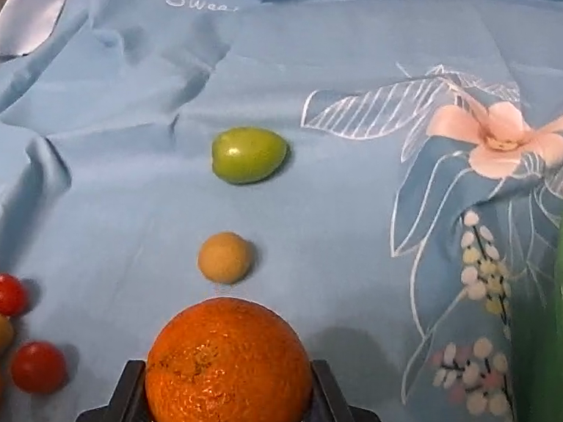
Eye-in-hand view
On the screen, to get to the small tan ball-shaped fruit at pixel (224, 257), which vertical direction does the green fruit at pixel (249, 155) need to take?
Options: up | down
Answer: down
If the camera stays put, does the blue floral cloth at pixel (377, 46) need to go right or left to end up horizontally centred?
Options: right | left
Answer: left
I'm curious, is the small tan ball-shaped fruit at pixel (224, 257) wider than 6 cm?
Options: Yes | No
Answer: No
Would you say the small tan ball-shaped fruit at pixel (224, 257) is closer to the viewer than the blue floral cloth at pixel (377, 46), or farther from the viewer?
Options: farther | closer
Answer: closer
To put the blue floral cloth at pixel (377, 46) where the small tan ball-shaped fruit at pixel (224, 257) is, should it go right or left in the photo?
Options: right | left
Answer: left
